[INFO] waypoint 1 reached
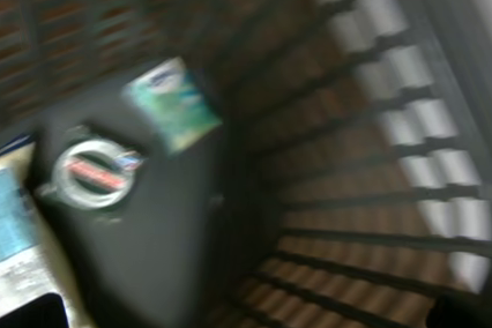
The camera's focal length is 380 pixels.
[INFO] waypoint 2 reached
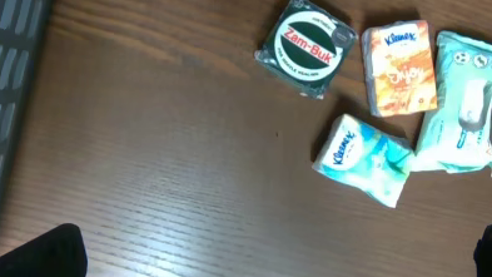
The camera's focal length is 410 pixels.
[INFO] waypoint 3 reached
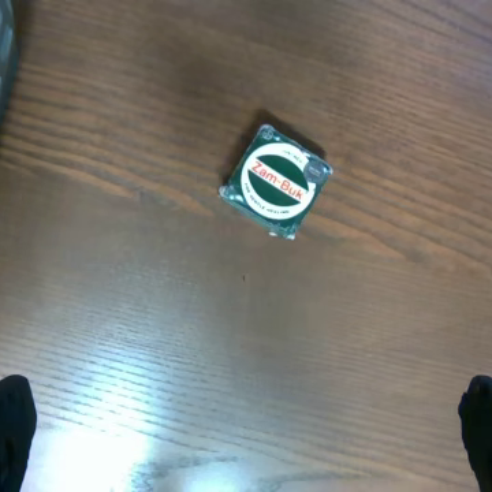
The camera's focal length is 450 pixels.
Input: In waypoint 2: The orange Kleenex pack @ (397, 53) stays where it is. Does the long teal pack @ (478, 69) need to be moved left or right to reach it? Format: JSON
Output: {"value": "left"}
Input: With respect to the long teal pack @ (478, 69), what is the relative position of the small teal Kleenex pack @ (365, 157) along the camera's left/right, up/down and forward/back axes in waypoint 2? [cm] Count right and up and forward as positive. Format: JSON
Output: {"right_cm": -9.7, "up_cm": -7.1, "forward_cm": -1.3}
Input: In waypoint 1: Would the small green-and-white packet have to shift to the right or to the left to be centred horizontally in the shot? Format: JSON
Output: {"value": "right"}
